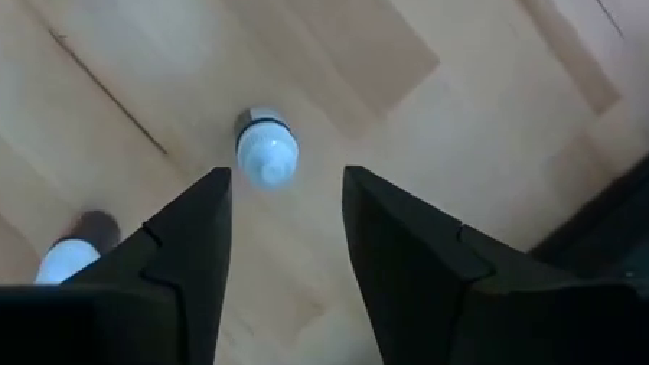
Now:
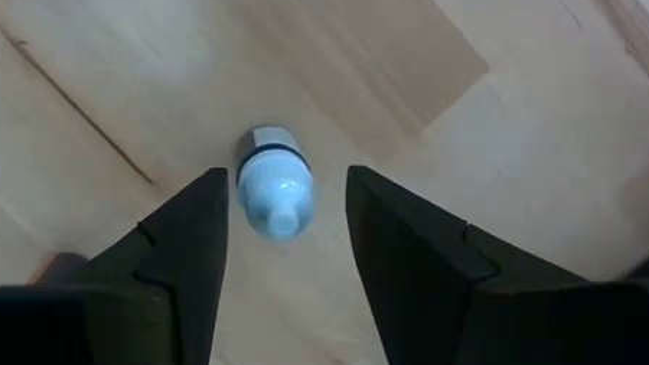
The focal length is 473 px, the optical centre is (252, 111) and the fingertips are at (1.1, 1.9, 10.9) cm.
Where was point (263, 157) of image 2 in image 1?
[257, 127]
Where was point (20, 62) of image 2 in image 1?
[60, 52]
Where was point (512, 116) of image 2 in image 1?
[458, 102]
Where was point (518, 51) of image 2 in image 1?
[463, 49]
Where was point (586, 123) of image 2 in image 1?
[517, 110]
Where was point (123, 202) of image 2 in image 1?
[141, 169]
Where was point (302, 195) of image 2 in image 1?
[288, 153]
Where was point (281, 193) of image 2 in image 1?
[272, 150]
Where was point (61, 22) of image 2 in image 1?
[95, 20]
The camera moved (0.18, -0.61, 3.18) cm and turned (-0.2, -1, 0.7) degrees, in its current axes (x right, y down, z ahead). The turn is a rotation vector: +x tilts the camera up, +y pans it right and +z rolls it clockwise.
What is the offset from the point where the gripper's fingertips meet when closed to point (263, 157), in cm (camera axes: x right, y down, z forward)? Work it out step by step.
Match in image 1: (257, 127)
Lens distortion: small
Without the rotation = (257, 127) rotated by (0.2, 1, -0.7) degrees = (265, 125)
Parallax in y = 125 - 157 = -32 px
Pixels from centre = 125 - 111 = 14 px
Depth = (focal length · move down - pixels from centre · move ahead) / parallax = (473 · (-0.61) - 14 · 3.18) / (-32) = (-288.53 - 44.52) / (-32) = -333.05 / (-32) = 10.4 cm
Right of the camera = (x - centre x) · depth / focal length = (263 - 252) · 10.4 / 473 = 0.2 cm
Down from the camera = (y - centre y) · depth / focal length = (157 - 111) · 10.4 / 473 = 1.0 cm
Offset = (right, down, depth) - fingertips = (0.2, 1.0, 10.4) - (1.1, 1.9, 10.9) = (-0.9, -0.9, -0.5) cm
Between the fingers? yes
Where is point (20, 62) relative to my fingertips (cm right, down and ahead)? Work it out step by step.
Match in image 1: (60, 52)
Lens distortion: small
Without the rotation = (60, 52) rotated by (0.2, 1, -0.7) degrees = (69, 53)
Parallax in x = 69 - 20 = 49 px
Pixels from centre = 69 - 252 = -183 px
Depth = (focal length · move right - pixels from centre · move ahead) / parallax = (473 · 0.18 - (-183) · 3.18) / 49 = (85.14 - (-581.94)) / 49 = 667.08 / 49 = 13.6 cm
Right of the camera = (x - centre x) · depth / focal length = (20 - 252) · 13.6 / 473 = -6.7 cm
Down from the camera = (y - centre y) · depth / focal length = (62 - 111) · 13.6 / 473 = -1.4 cm
Offset = (right, down, depth) - fingertips = (-6.7, -1.4, 13.6) - (1.1, 1.9, 10.9) = (-7.8, -3.3, 2.7) cm
Between the fingers? no
